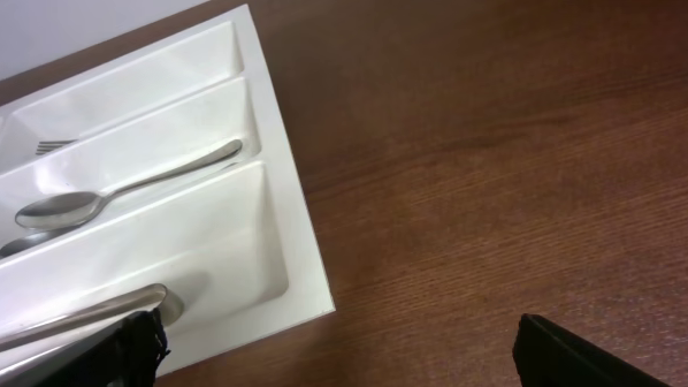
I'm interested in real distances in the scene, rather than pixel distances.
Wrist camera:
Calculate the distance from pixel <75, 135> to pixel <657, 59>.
51.8 cm
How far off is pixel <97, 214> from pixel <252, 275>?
16.7 cm
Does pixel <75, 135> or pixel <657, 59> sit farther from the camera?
pixel <75, 135>
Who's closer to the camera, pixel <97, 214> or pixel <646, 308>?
pixel <646, 308>
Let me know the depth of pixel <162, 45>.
36.1 cm
